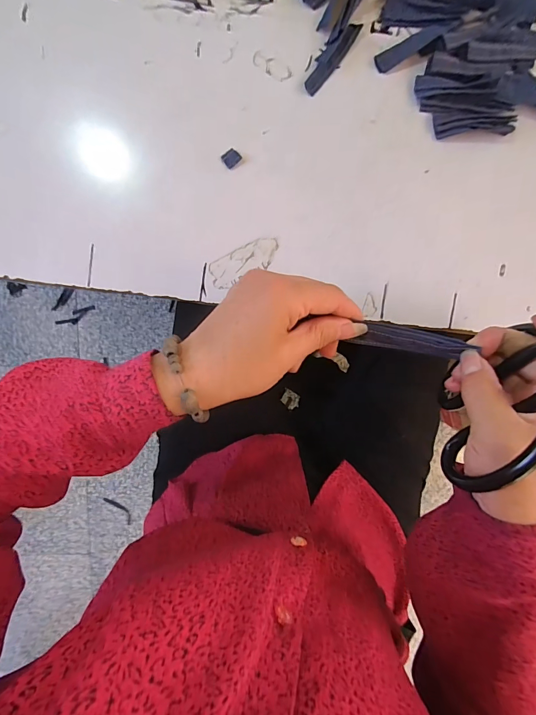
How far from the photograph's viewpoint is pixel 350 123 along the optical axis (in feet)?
0.91

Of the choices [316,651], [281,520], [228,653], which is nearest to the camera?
[228,653]

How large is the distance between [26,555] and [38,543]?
4.6 cm

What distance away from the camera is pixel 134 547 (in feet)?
1.14

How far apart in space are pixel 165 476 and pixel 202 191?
41.7 cm

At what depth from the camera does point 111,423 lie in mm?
212

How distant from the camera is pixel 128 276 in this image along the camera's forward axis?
11.34 inches

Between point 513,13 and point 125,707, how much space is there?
1.553 feet

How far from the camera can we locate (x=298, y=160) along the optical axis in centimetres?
28.3

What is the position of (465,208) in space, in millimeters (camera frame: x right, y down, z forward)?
(155, -117, 286)

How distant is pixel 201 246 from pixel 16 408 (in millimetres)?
169

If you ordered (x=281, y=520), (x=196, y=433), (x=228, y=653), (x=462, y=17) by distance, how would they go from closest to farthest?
(x=228, y=653)
(x=462, y=17)
(x=281, y=520)
(x=196, y=433)

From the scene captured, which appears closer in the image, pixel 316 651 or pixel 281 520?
pixel 316 651

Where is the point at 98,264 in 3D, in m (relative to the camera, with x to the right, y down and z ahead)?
(-0.135, -0.074, 0.290)

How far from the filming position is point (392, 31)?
271mm

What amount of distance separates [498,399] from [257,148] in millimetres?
245

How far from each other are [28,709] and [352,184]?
35.2 cm

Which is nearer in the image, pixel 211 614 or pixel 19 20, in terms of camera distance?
pixel 211 614

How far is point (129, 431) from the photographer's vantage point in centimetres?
22.0

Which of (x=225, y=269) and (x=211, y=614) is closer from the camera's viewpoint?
(x=211, y=614)

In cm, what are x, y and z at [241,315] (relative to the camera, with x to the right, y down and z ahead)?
(-1.5, -2.5, 21.1)

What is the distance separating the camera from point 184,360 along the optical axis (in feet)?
0.71

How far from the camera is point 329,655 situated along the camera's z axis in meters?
0.21
